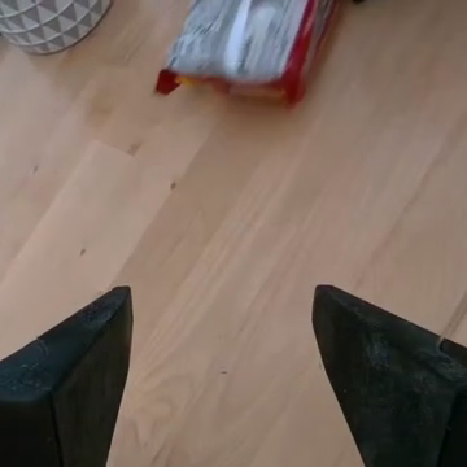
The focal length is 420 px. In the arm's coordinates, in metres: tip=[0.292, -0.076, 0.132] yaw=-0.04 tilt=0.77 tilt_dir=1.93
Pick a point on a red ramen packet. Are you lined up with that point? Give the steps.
Red ramen packet: at (245, 51)
Going straight down, the gripper lands at: (295, 353)
Error right in the picture ~ -0.010 m
Error up in the picture ~ 0.182 m
Picture right, in the arm's axes = (cos(yaw), sin(yaw)) = (cos(-0.04), sin(-0.04)) = (0.999, -0.040)
Picture up, in the arm's axes = (-sin(yaw), cos(yaw)) = (0.040, 0.999)
Move = error right * picture right + error up * picture up = -0.010 * (0.999, -0.040) + 0.182 * (0.040, 0.999) = (-0.003, 0.182) m
Goal = tip + move = (0.292, -0.076) + (-0.003, 0.182) = (0.289, 0.106) m
Length of the move = sqrt((-0.003)**2 + 0.182**2) = 0.182 m
Lined up (within 0.02 m)? 0.182 >= 0.02, so no
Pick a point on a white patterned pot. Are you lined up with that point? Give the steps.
White patterned pot: at (44, 25)
Going straight down, the gripper lands at: (295, 353)
Error right in the picture ~ -0.189 m
Error up in the picture ~ 0.283 m
Picture right, in the arm's axes = (cos(yaw), sin(yaw)) = (cos(-0.04), sin(-0.04)) = (0.999, -0.040)
Picture up, in the arm's axes = (-sin(yaw), cos(yaw)) = (0.040, 0.999)
Move = error right * picture right + error up * picture up = -0.189 * (0.999, -0.040) + 0.283 * (0.040, 0.999) = (-0.177, 0.290) m
Goal = tip + move = (0.292, -0.076) + (-0.177, 0.290) = (0.115, 0.214) m
Length of the move = sqrt((-0.177)**2 + 0.290**2) = 0.340 m
Lined up (within 0.02 m)? 0.340 >= 0.02, so no
